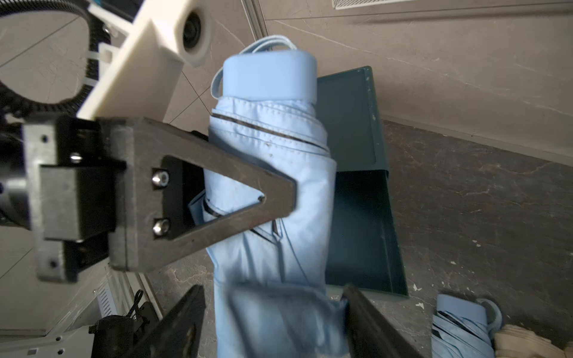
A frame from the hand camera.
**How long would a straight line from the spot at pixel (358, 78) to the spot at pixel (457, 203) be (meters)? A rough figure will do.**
The distance is about 0.30 m.

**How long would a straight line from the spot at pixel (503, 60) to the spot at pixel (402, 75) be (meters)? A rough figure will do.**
The distance is about 0.16 m.

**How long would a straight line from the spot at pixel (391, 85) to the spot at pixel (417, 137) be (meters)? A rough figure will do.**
The distance is about 0.14 m.

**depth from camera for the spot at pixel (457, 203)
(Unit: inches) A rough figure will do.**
Maybe 15 in.

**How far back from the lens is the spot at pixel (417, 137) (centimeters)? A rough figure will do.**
49 cm.

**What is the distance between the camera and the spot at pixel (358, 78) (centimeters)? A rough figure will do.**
Roughly 33 cm from the viewpoint.

